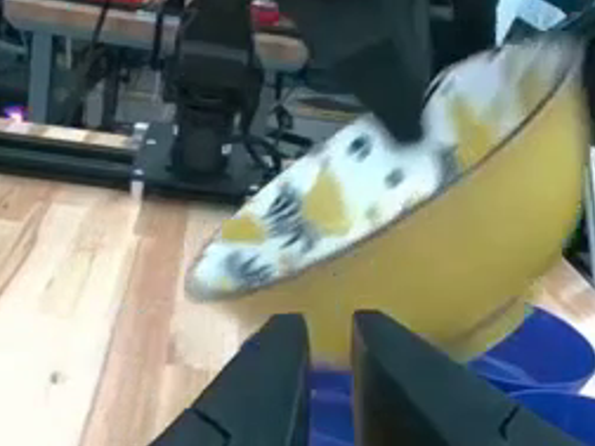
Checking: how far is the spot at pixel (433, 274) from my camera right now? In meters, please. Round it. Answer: 0.23 meters
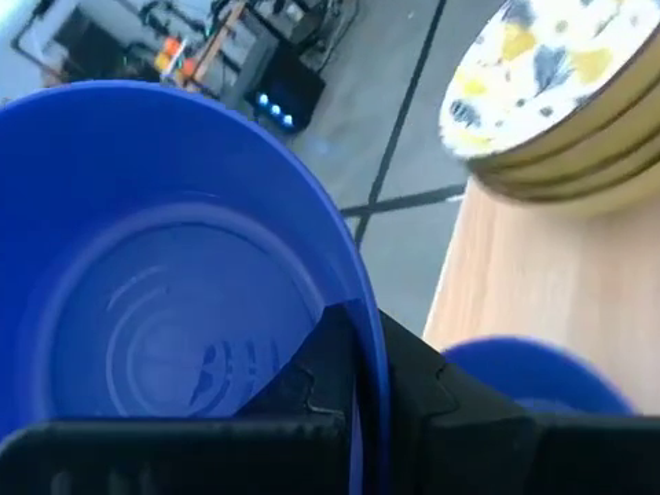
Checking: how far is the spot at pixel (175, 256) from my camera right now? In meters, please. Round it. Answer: 0.14 meters
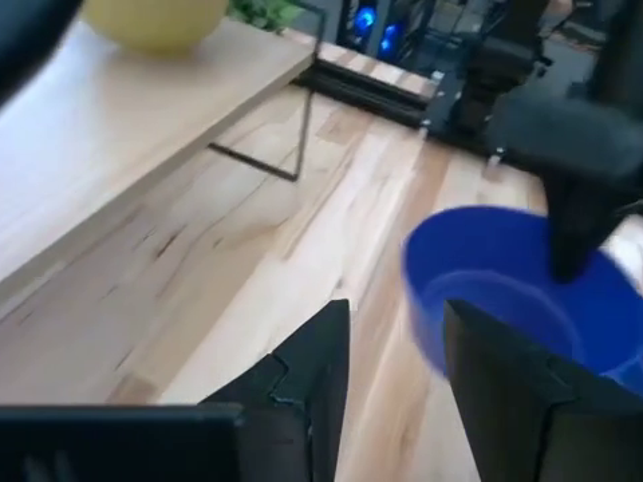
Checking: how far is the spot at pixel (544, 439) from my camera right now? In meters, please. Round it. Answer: 0.06 meters
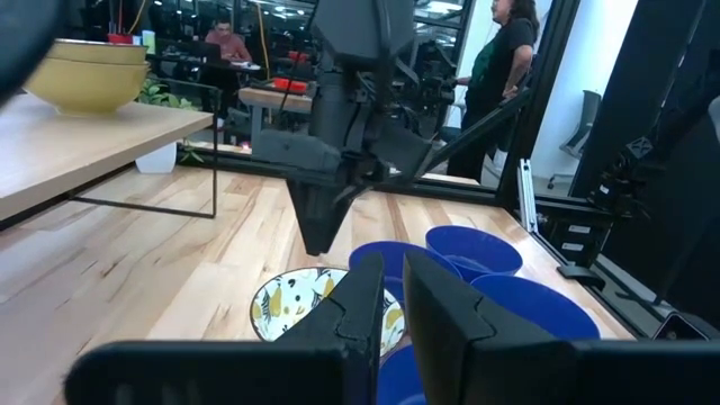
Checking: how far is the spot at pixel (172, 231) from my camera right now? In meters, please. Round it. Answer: 0.49 meters
